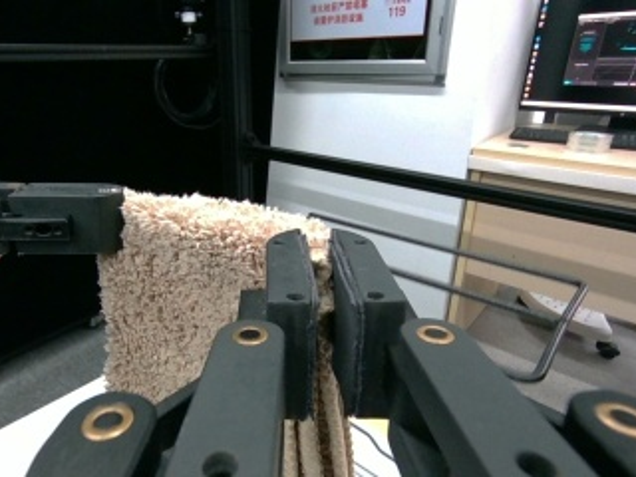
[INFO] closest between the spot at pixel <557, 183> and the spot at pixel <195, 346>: spot at pixel <195, 346>
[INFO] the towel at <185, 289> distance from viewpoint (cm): 15.2
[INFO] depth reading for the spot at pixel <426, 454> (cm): 6.7
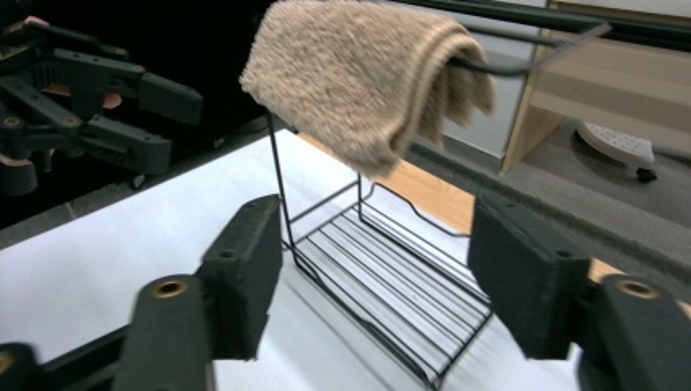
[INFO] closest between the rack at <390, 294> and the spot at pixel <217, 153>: rack at <390, 294>
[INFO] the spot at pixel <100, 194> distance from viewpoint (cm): 148.1
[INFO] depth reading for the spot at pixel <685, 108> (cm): 98.2
